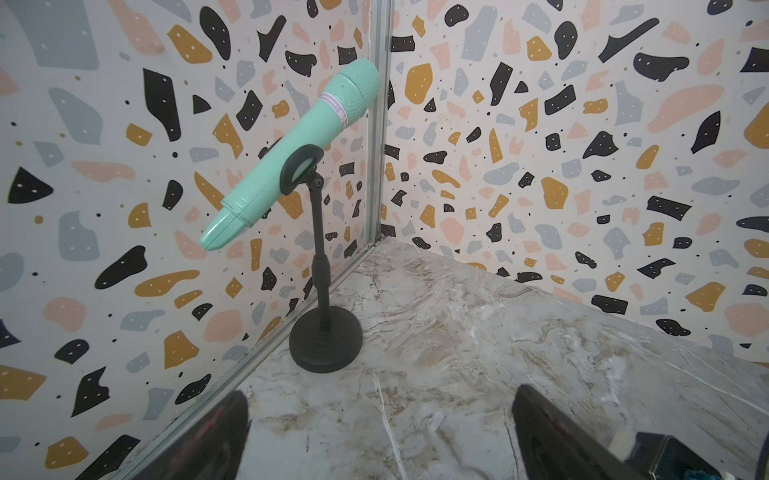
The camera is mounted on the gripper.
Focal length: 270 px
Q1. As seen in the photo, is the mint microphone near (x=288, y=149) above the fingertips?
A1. yes

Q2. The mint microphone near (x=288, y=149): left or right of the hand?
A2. left

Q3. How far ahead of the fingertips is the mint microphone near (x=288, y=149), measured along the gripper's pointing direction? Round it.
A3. about 0.19 meters

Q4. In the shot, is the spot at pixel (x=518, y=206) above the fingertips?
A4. yes

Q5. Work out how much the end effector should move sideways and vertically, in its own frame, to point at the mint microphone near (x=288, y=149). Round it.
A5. 0.08 meters left / 0.05 meters up

